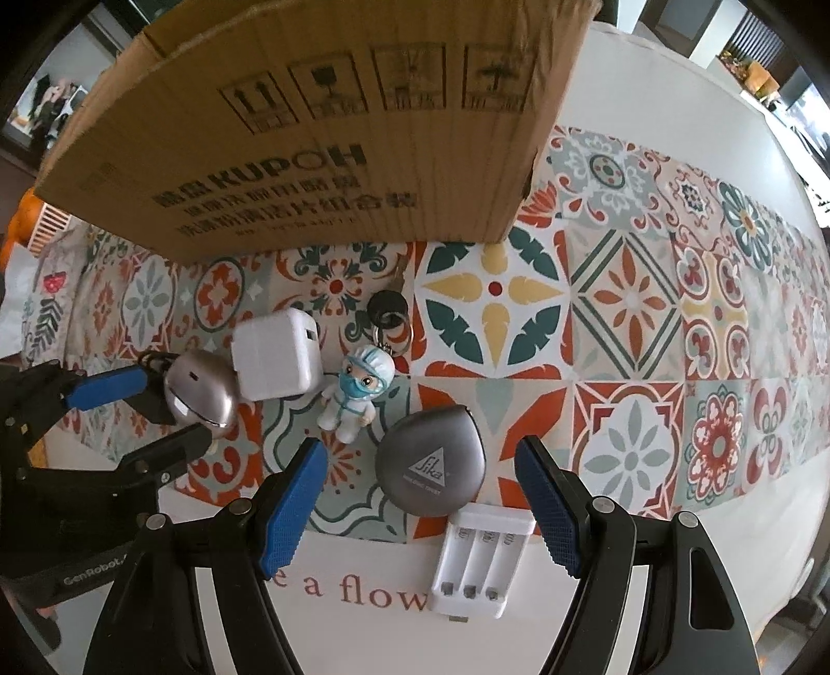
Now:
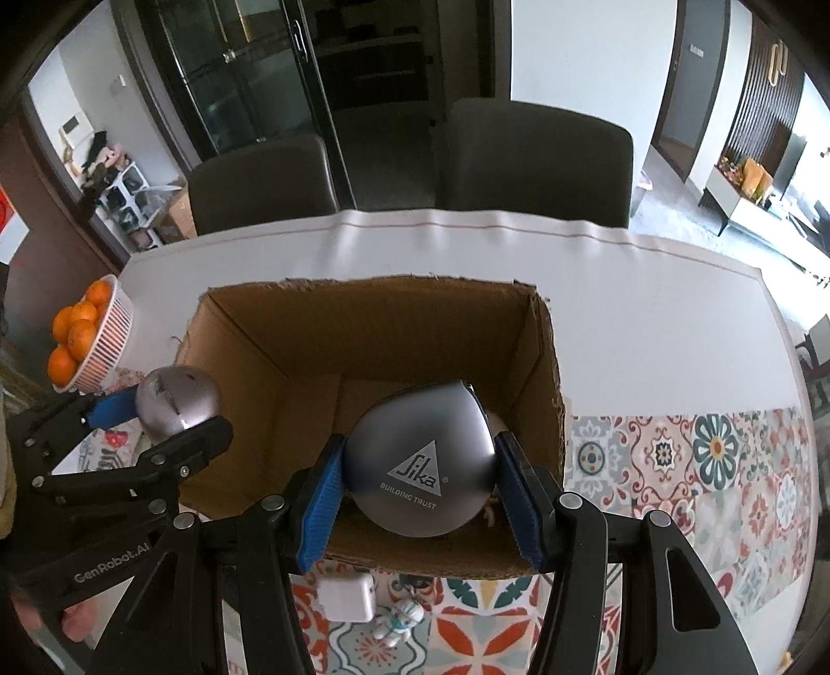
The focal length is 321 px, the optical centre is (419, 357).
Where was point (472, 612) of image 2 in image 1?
[475, 373]
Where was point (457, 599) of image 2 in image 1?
[449, 347]
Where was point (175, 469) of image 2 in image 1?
on the gripper
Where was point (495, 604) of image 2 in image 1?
[508, 358]
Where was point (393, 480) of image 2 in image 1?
moved
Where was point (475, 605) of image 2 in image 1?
[478, 359]
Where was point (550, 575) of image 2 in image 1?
[585, 312]
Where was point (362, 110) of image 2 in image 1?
out of view
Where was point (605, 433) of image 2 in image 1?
[618, 152]
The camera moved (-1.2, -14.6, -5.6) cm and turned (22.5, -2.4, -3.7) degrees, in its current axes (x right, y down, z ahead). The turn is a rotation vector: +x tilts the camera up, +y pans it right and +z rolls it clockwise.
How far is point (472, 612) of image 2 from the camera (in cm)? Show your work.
Match in image 1: (475, 373)
Lens distortion: too large to triangulate
Depth by eye ≈ 20.9 cm
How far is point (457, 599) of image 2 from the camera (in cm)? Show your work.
Match in image 1: (449, 347)
Lens distortion: too large to triangulate
Depth by eye ≈ 21.7 cm
